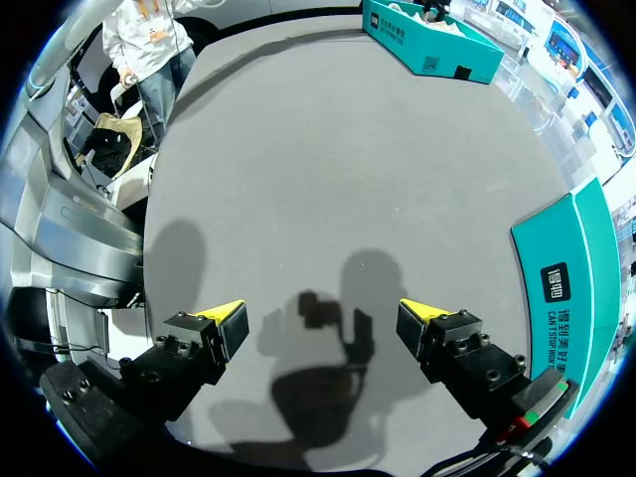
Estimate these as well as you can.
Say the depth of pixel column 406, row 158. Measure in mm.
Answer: 293 mm.
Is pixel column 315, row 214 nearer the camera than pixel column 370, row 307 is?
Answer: No.
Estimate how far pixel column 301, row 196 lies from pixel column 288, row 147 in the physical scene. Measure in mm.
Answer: 92 mm.
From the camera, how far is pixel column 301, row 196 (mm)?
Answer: 283 mm.
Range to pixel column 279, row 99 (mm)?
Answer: 354 mm.
